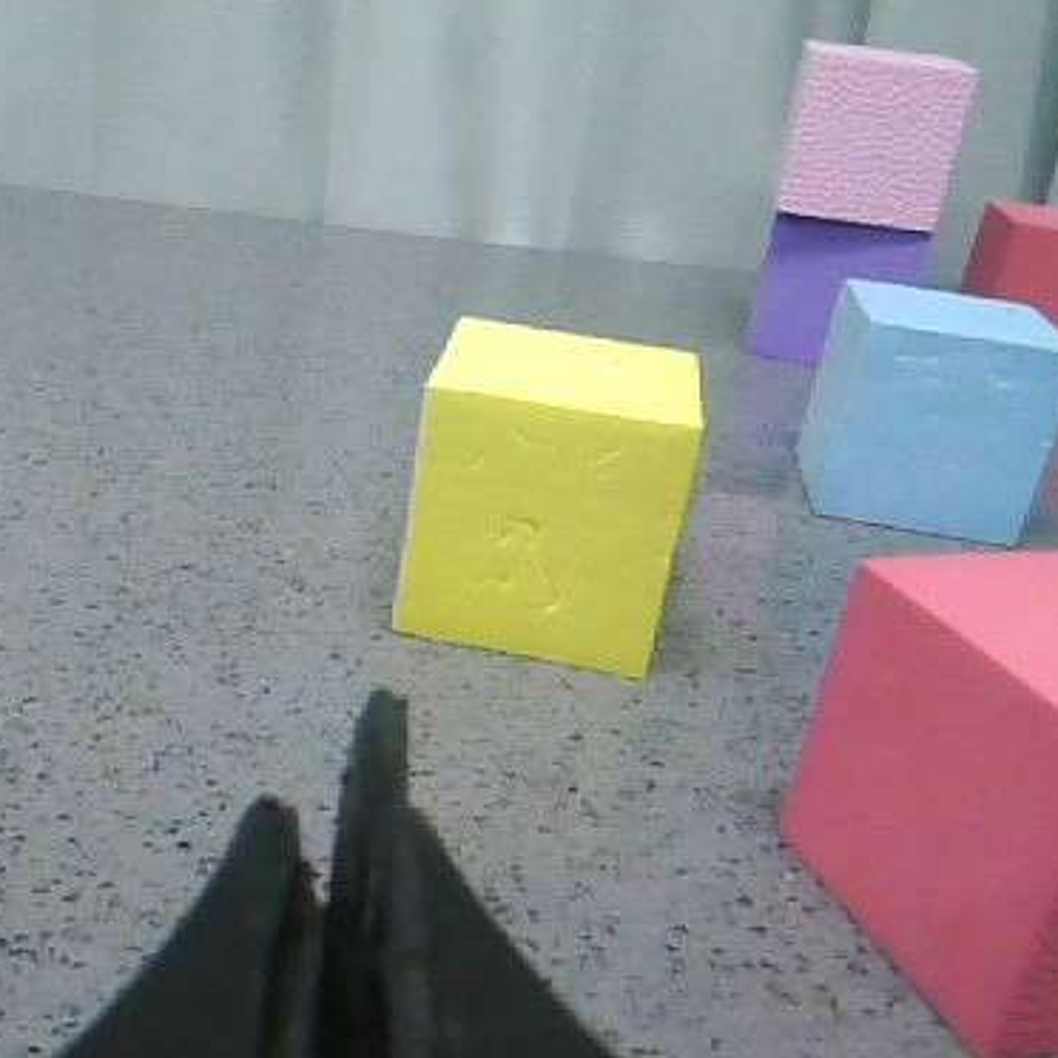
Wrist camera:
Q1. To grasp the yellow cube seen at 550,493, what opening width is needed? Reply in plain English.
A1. Around 6 centimetres, I'd say.

